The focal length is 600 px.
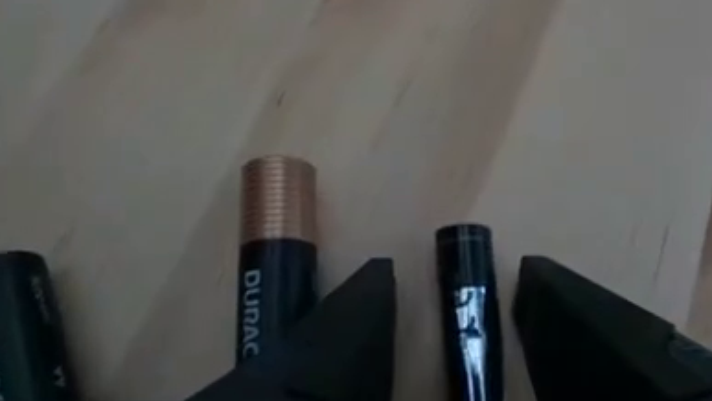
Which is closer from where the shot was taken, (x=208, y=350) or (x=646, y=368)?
(x=646, y=368)

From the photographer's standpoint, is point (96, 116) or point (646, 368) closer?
point (646, 368)

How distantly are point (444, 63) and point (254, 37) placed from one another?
0.042 meters

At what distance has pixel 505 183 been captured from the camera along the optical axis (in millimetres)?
116

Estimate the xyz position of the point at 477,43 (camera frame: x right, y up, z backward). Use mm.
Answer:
(27, 34, -127)

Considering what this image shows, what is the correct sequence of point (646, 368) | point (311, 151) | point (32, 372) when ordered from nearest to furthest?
point (646, 368) → point (32, 372) → point (311, 151)

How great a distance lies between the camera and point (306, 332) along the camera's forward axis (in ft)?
0.247

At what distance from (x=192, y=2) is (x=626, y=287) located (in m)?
0.111

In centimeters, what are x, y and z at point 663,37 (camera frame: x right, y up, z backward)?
(6.7, 3.5, -12.4)

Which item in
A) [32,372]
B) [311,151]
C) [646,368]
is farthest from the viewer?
[311,151]

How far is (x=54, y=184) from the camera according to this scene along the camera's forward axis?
0.408 feet

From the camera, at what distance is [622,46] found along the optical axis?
0.407ft

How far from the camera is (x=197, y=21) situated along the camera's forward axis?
136mm

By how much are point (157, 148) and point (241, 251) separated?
35 millimetres

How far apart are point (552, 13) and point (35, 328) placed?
0.388 ft

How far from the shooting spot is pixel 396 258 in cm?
11.2

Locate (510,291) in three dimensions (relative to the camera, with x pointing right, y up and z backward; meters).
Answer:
(0.028, -0.017, -0.108)

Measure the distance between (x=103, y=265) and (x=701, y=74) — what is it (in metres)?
0.127

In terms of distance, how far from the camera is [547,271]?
0.096m

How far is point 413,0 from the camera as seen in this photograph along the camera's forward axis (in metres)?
0.133

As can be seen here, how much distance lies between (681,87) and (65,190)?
128 millimetres

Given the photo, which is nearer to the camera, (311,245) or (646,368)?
(646,368)

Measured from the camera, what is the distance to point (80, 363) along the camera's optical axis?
4.35 inches
